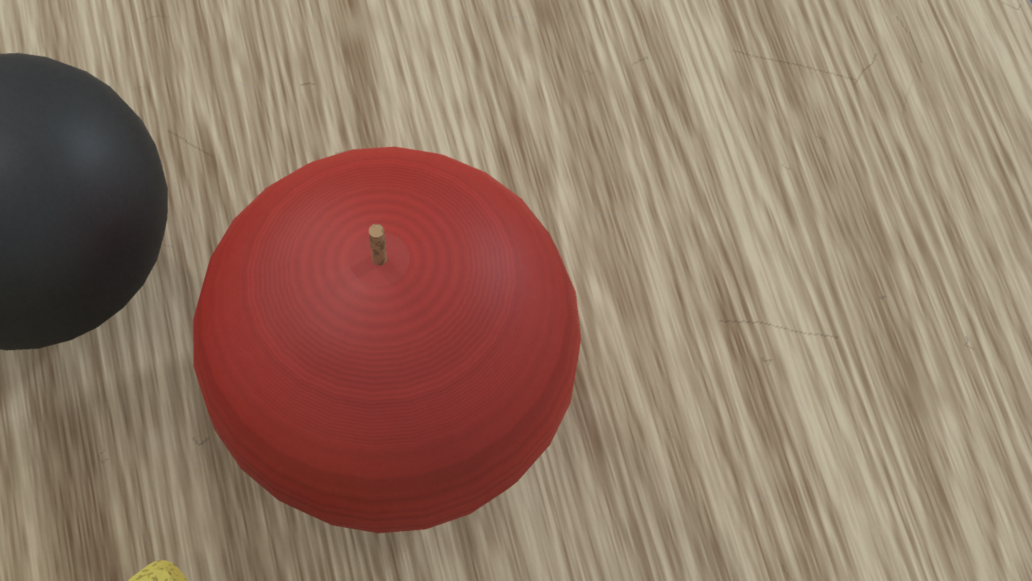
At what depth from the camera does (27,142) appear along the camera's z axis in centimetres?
31.4

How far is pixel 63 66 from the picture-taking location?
332mm

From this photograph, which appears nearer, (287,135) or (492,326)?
(492,326)

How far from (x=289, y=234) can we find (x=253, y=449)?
38 mm

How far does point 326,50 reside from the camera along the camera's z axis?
0.390m

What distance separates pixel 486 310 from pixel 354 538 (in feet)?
0.225

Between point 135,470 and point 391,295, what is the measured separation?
0.084 m

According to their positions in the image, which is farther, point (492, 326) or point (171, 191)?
point (171, 191)

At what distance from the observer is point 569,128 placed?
1.255ft

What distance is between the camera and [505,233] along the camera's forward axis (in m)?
0.305

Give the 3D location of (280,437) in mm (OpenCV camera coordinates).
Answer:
(-40, 25, 298)

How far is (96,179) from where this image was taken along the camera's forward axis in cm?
32.0

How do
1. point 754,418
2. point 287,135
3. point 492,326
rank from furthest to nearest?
point 287,135 → point 754,418 → point 492,326

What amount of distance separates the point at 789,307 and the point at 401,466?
0.105 metres

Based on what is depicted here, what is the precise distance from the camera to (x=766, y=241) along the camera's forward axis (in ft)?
1.219

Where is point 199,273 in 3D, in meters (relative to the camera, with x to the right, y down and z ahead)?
(-0.065, -0.004, 0.366)

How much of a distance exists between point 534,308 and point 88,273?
0.084 meters

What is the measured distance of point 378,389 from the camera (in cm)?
29.1

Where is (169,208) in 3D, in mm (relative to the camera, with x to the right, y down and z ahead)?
(-73, -17, 372)

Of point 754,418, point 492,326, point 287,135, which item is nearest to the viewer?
point 492,326

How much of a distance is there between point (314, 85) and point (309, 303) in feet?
0.342

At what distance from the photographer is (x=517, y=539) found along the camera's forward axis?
0.342m

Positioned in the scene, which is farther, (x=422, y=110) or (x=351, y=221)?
(x=422, y=110)
